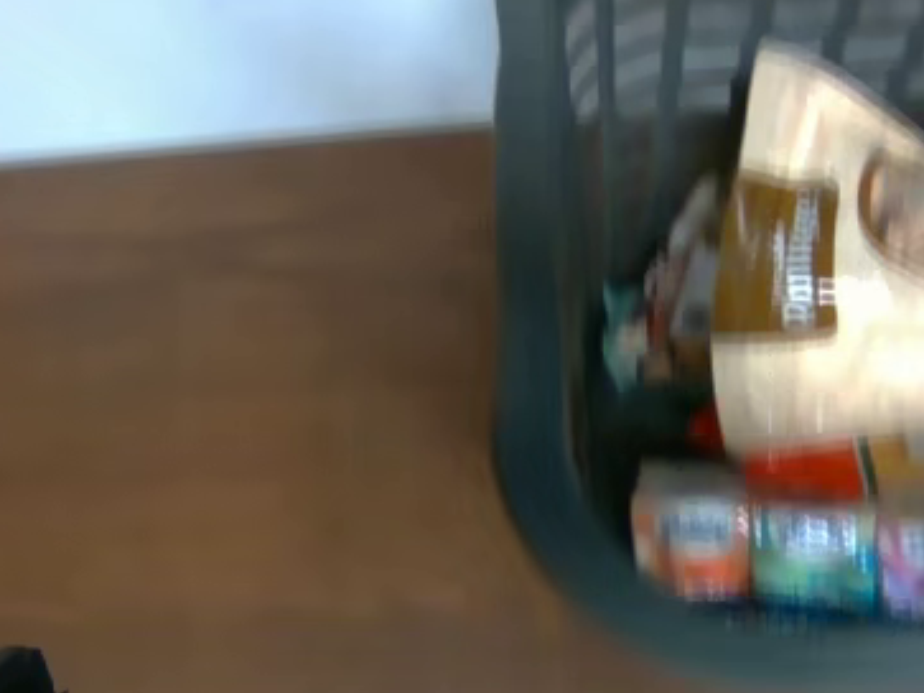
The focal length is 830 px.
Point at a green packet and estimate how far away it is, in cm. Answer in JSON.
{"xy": [810, 541], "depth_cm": 36.3}
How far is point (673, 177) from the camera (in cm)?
45.6
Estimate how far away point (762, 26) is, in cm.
37.0
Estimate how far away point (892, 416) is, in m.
0.363
